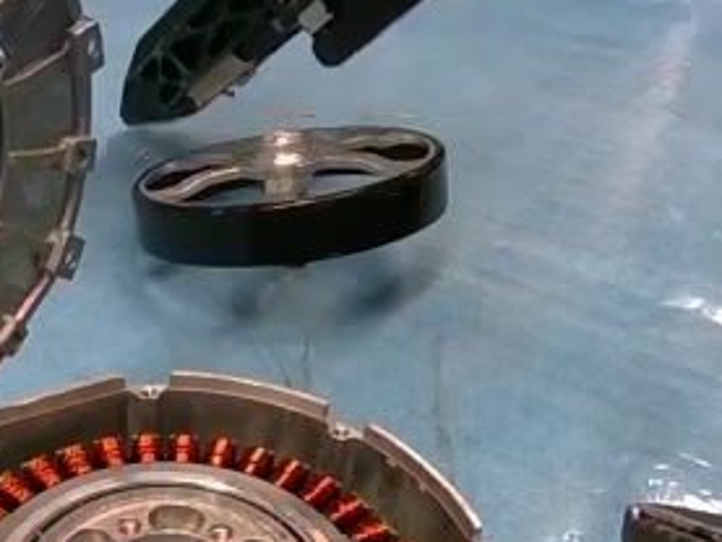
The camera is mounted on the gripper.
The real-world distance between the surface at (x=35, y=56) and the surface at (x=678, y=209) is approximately 233 mm.
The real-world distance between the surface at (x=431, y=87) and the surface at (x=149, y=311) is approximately 185 mm.
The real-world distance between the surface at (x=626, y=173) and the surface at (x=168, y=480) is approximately 234 mm.
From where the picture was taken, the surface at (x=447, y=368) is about 236 mm away.
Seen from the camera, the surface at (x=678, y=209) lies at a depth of 329 mm.
